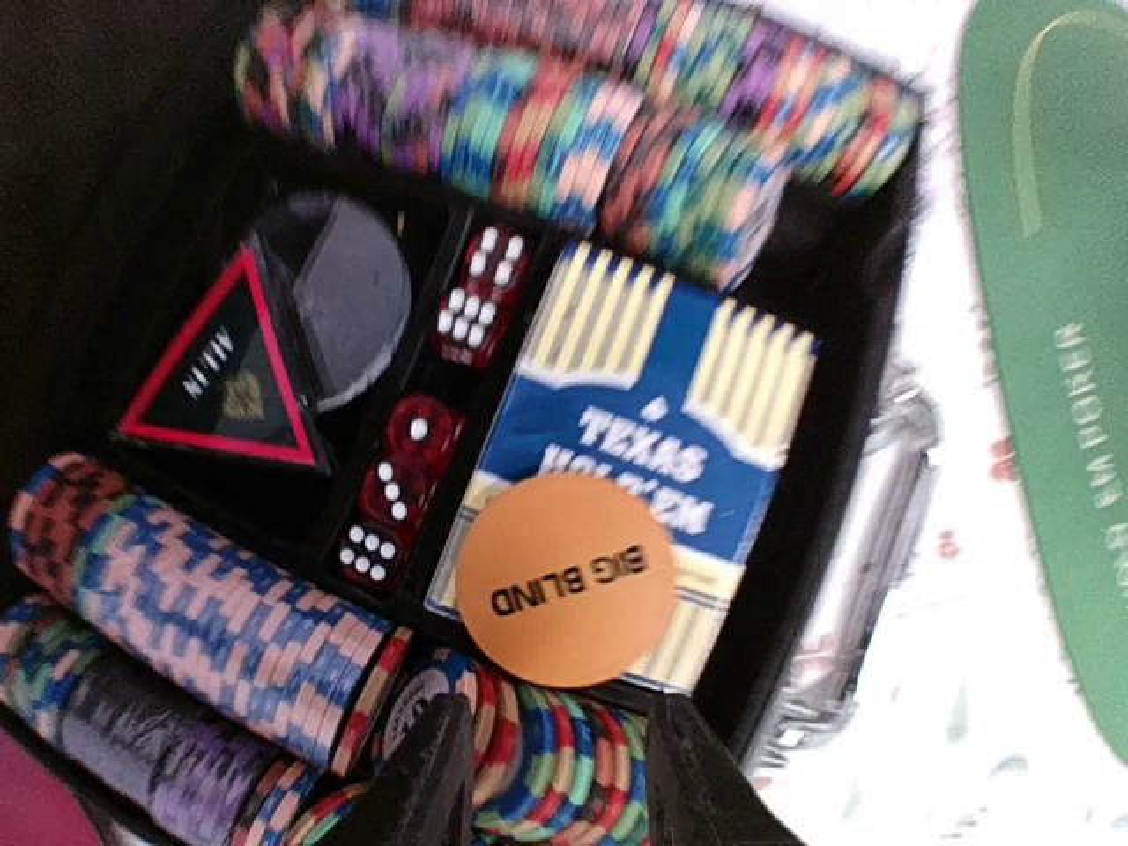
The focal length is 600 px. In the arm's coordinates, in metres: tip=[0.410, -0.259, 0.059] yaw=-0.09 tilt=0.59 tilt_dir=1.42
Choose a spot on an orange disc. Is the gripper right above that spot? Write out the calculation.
Orange disc: pixel (566, 586)
Going straight down, the gripper lands at: (556, 673)
Error right in the image ~ 0.002 m
Error up in the image ~ 0.020 m
Image right, in the arm's axes = (cos(yaw), sin(yaw)) = (cos(-0.09), sin(-0.09)) = (0.996, -0.090)
Image up, in the arm's axes = (-sin(yaw), cos(yaw)) = (0.090, 0.996)
Move = error right * image right + error up * image up = 0.002 * (0.996, -0.090) + 0.020 * (0.090, 0.996) = (0.004, 0.020) m
New position = tip + move = (0.410, -0.259) + (0.004, 0.020) = (0.414, -0.239) m
Distance to move = sqrt(0.004**2 + 0.020**2) = 0.02040 m
Lined up (within 0.02 m)? 0.02040 >= 0.02, so no
